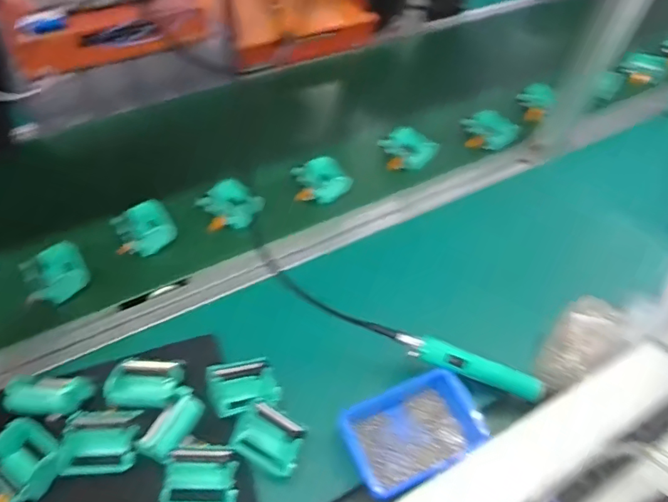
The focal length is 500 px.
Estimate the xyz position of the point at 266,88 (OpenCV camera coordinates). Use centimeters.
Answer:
(-14.4, -34.8, 107.3)

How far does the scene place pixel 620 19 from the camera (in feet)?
2.394

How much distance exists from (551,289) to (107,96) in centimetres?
83.5

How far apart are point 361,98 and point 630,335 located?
783 millimetres

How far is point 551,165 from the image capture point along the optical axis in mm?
903

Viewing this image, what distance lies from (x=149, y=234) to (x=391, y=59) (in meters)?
0.730

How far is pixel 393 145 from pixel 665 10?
1933 millimetres

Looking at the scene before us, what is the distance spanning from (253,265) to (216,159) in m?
0.424

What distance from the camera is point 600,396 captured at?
0.526m

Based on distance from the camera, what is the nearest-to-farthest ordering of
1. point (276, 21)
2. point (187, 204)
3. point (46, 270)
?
point (46, 270)
point (187, 204)
point (276, 21)

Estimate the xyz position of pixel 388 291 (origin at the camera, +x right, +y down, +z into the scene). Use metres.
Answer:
(0.091, 0.067, 0.833)

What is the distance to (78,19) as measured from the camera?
0.831 metres

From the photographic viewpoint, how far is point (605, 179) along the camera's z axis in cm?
84.5

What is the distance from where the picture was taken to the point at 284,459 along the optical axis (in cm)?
53.9

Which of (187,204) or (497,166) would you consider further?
(497,166)

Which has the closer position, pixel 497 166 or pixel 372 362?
pixel 372 362

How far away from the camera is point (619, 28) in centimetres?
74.1

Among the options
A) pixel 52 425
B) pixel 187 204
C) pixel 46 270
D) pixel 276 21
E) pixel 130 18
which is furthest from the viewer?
pixel 276 21

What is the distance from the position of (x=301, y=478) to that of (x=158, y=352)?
232 millimetres

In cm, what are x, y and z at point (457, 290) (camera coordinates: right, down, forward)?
(20.2, 6.4, 82.4)

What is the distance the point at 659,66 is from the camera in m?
1.095

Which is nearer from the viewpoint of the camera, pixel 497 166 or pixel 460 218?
pixel 460 218

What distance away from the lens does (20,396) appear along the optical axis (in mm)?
536
